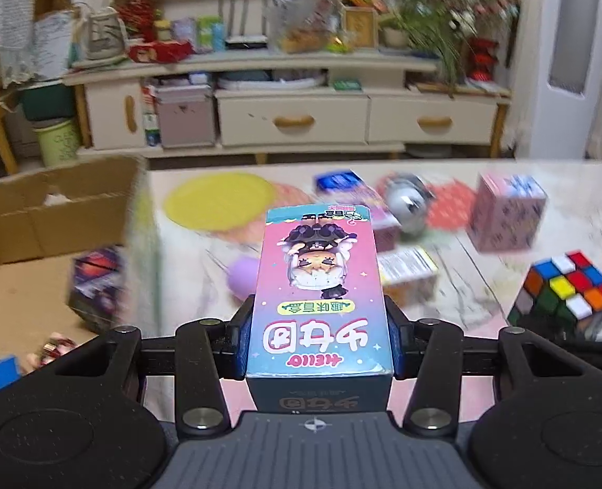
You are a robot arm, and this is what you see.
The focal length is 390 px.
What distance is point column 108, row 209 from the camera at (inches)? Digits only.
12.8
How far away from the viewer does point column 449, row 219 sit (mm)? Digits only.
399
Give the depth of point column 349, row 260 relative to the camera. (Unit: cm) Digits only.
13.4
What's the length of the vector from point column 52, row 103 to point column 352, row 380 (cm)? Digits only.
151.8
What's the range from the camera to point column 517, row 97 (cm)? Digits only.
119.5
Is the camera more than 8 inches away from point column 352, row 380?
no
